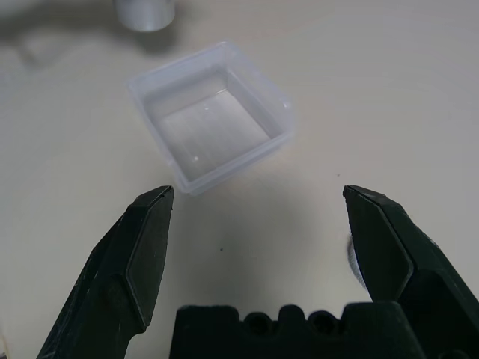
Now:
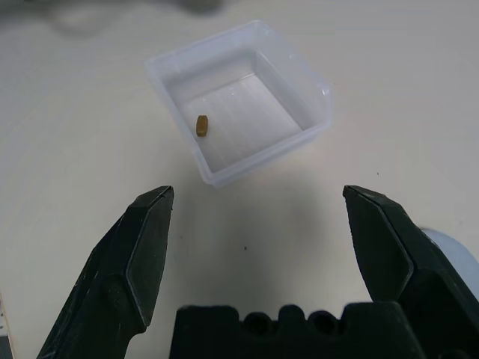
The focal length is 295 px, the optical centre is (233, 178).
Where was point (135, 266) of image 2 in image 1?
on the gripper
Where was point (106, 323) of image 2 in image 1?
on the gripper
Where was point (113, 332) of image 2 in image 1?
on the gripper
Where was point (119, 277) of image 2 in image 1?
on the gripper
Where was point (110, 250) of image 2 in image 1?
on the gripper
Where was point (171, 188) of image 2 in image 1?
on the gripper
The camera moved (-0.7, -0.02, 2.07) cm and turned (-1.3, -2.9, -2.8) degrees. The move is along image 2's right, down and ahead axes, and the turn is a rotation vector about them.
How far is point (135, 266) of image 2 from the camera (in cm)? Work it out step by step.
Match in image 1: it moves with the camera, so can't triangulate
Depth ≈ 8.2 cm
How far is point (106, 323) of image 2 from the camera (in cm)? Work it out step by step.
Match in image 1: it moves with the camera, so can't triangulate
Depth ≈ 7.3 cm
